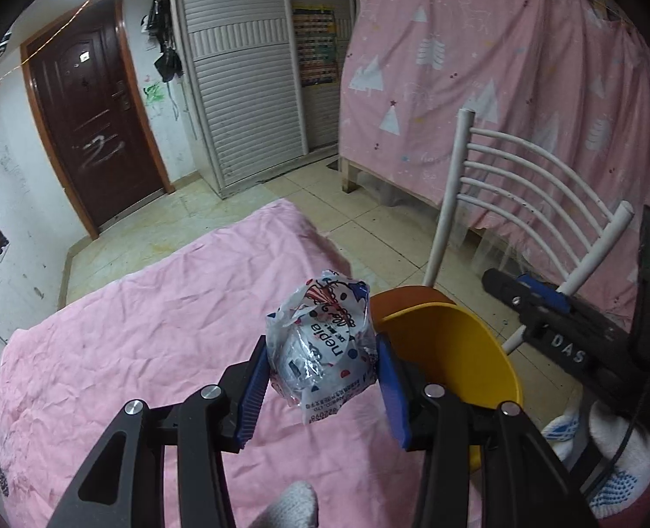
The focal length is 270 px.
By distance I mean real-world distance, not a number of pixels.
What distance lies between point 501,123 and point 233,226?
3.496 ft

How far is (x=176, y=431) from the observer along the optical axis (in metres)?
0.06

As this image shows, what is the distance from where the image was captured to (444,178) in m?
1.10

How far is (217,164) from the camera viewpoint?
5.300 feet

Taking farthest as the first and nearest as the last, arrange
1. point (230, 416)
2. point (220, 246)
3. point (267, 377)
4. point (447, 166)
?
point (447, 166), point (220, 246), point (267, 377), point (230, 416)

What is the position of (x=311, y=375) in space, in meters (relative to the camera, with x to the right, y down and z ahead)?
(-0.005, 0.041, 0.092)

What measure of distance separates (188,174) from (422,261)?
2028mm

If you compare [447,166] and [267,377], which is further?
[447,166]

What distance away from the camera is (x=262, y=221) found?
29.5cm

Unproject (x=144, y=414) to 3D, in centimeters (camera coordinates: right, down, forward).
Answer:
(-5.5, 4.5, 5.8)

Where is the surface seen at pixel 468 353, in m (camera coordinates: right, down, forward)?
(0.220, 0.135, 0.349)

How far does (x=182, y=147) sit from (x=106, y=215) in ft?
2.97

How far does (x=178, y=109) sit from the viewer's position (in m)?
1.54

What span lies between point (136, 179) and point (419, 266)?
224.8 centimetres

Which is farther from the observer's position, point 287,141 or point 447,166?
point 287,141

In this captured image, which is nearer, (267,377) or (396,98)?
(267,377)

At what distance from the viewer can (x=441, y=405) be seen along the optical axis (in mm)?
68

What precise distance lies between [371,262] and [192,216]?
126.9 cm

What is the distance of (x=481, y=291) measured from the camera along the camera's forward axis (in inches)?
43.55

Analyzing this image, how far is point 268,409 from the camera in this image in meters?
0.15

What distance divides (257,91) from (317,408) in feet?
6.17

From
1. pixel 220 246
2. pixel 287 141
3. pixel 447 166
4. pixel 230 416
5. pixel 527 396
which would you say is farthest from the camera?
pixel 287 141

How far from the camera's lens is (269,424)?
5.83 inches
